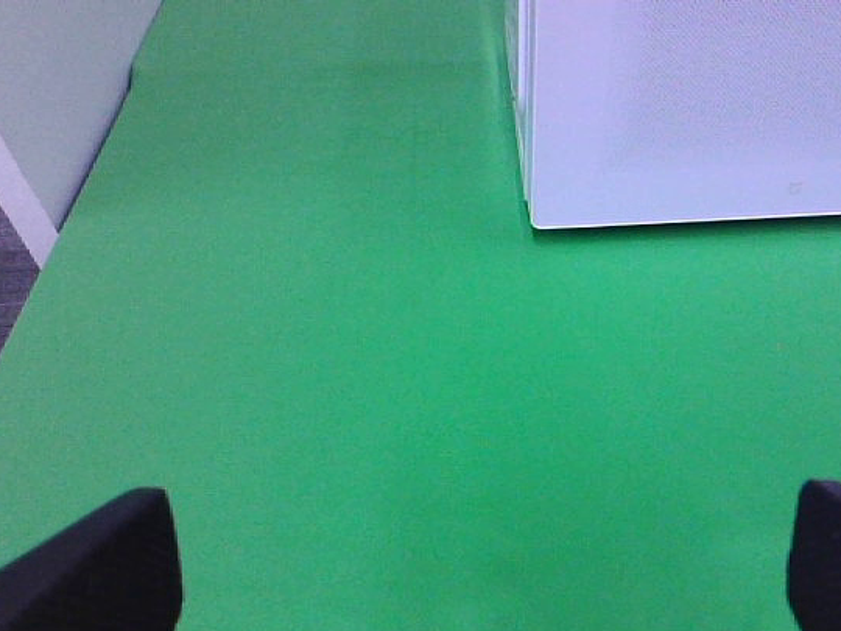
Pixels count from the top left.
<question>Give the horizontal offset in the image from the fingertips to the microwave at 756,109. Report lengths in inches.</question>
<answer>7 inches right</answer>
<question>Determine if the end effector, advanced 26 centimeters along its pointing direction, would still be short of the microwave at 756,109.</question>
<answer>yes</answer>
